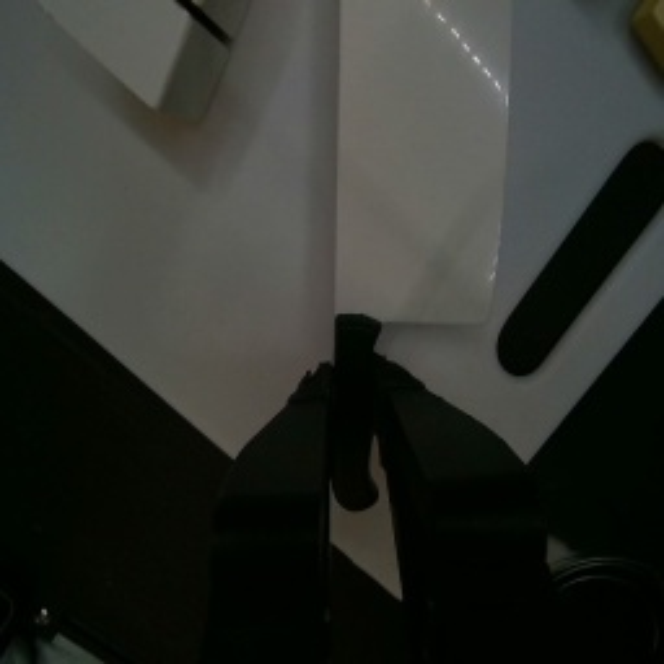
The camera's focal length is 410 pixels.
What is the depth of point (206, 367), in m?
0.173
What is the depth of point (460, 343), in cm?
17.0
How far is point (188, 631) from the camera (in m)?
0.203
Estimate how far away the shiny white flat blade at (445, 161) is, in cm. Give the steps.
Actual size ~ 5.5 cm
Opposite edges: (337, 159), (505, 163)
Size in pixels = sqrt((505 - 337)**2 + (163 - 159)**2) = 168 px
Distance from the camera = focal length * actual size / size in pixels = 410 * 5.5 / 168 = 13.4 cm
